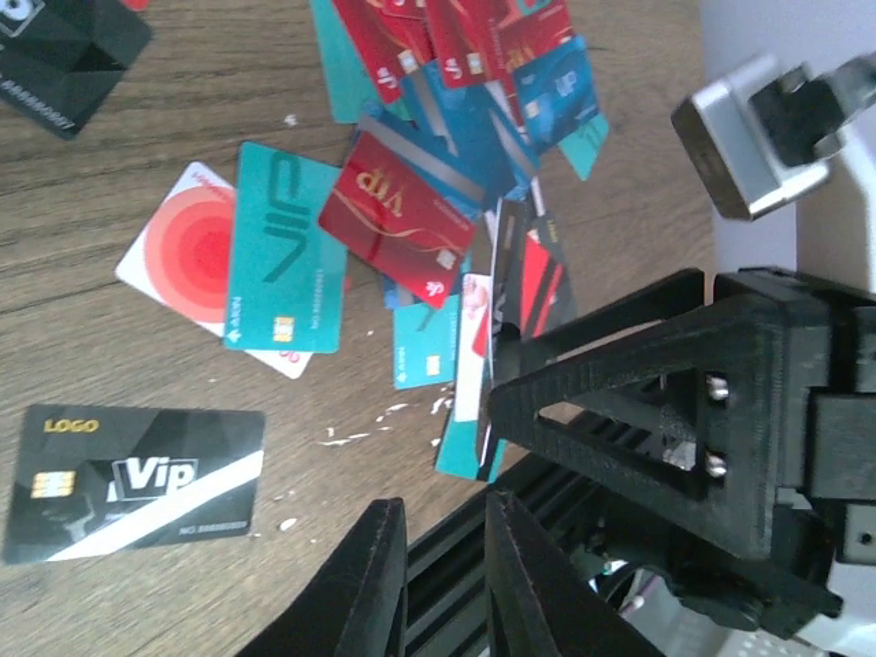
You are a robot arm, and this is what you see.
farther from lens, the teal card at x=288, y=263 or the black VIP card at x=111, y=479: teal card
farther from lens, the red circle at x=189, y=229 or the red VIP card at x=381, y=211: red VIP card
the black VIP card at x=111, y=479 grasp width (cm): 5
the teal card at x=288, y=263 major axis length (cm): 8
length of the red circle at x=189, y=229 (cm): 5
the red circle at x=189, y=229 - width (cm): 3
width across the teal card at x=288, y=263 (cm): 5
